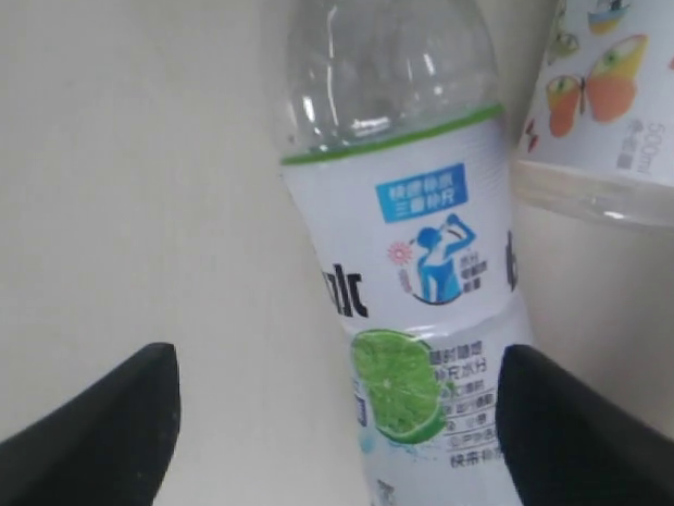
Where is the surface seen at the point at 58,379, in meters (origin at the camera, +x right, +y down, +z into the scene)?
(-0.104, 0.047, 0.203)

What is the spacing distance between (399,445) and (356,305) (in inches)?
1.70

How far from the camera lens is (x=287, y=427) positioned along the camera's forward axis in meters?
0.22

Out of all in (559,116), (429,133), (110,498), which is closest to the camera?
(110,498)

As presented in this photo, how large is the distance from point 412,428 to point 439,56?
0.438 ft

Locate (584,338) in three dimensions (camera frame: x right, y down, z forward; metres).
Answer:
(0.107, 0.037, 0.234)

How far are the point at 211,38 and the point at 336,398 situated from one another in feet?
0.48

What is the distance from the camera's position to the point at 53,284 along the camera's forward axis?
19.6 centimetres

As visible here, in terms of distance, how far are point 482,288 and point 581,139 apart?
0.05 metres

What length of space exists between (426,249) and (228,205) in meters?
0.08

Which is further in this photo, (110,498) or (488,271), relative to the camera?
(488,271)

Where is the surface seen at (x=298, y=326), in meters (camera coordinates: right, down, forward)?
(-0.015, 0.029, 0.213)

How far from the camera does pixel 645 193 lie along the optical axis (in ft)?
0.51

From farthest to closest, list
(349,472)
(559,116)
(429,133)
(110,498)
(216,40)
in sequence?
(349,472) → (216,40) → (559,116) → (429,133) → (110,498)

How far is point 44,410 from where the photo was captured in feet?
0.67

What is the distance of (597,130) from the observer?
0.512 ft

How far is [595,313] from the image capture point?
233mm

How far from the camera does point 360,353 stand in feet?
0.54

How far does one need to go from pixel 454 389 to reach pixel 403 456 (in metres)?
0.07

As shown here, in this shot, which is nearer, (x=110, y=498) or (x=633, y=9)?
(x=110, y=498)

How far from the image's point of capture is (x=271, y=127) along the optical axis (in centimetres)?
19.7

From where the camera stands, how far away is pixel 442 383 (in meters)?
0.10
